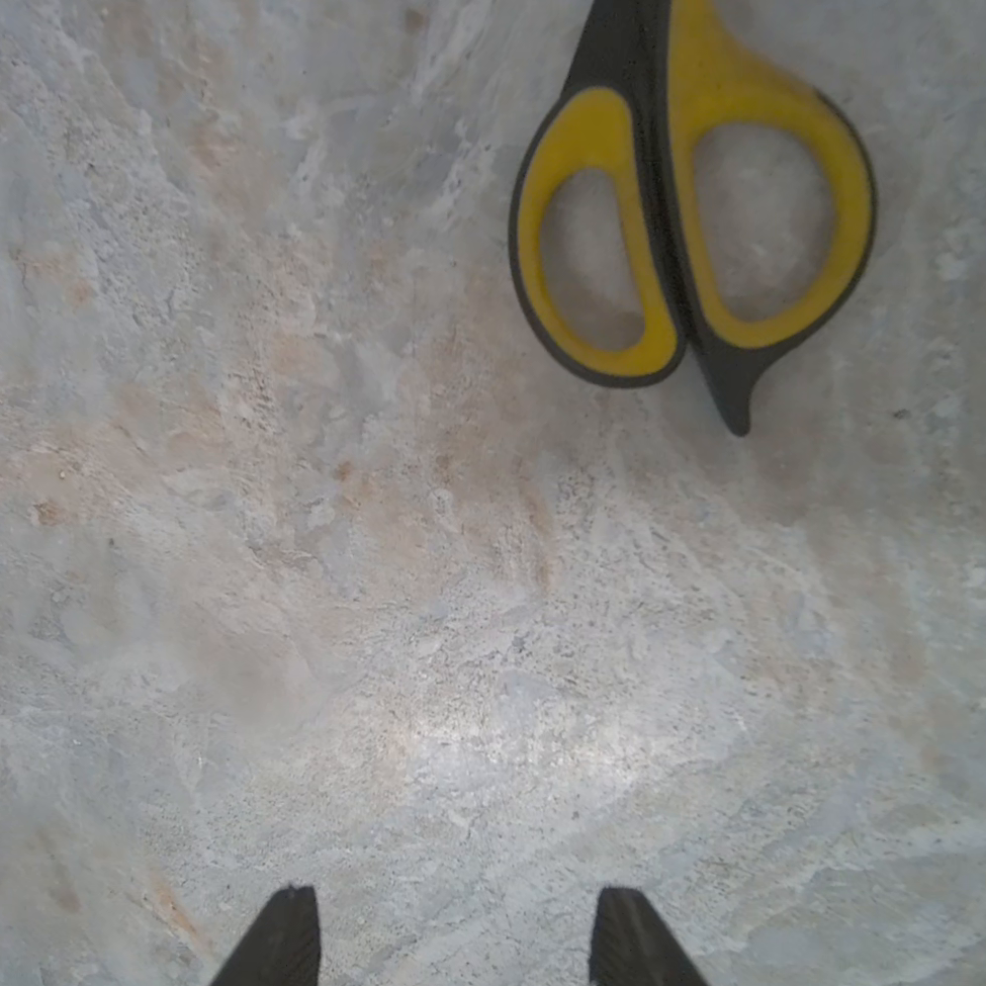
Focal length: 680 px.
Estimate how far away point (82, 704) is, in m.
0.208
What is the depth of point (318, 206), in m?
0.160
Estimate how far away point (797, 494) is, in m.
0.148
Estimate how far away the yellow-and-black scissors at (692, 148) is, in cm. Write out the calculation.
Physical size ≈ 6.3 cm
Edges: (557, 101), (874, 213)
Apparent size = √((874 - 557)² + (213 - 101)²) = 336 px
Distance from the camera = focal length · physical size / apparent size = 680 · 6.3 / 336 = 12.8 cm
